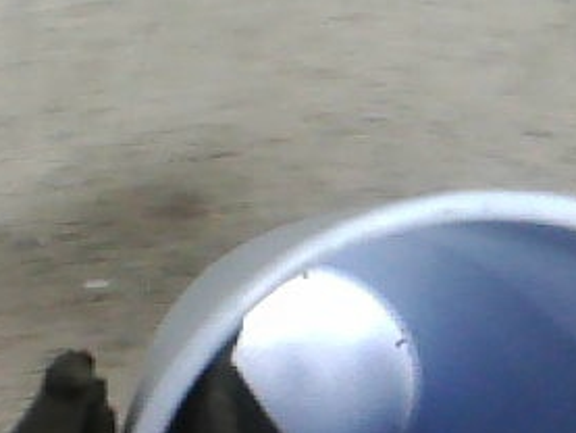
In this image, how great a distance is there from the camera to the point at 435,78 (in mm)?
288

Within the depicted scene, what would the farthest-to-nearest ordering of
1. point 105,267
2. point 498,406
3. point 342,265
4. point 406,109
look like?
point 406,109
point 105,267
point 342,265
point 498,406

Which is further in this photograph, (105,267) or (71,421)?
(105,267)

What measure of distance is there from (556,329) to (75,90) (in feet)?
0.49

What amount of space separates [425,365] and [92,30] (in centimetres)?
13.1

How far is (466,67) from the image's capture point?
0.29m

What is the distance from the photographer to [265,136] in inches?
10.82

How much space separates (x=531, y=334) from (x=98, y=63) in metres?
0.15

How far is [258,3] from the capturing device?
0.926ft

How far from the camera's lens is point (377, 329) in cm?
20.6

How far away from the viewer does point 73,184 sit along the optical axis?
0.859ft

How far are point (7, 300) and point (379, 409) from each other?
0.10 metres

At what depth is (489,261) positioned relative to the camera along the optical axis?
16.7 centimetres

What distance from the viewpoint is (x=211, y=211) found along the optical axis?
26.8 centimetres

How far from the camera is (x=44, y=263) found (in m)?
0.26

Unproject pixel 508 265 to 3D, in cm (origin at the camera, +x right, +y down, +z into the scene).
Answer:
(3.4, 0.8, 16.4)

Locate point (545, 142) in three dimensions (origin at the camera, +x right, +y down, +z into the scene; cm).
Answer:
(6.9, -2.0, 29.0)

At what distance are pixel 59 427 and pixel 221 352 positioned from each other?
0.02 meters

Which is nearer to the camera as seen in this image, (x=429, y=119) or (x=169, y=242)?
(x=169, y=242)

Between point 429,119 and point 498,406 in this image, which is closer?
point 498,406

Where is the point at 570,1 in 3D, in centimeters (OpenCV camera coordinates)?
(7.9, -6.1, 30.1)

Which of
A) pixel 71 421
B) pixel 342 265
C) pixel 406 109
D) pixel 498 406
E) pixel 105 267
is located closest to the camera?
pixel 71 421

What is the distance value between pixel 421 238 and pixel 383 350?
1.46 inches
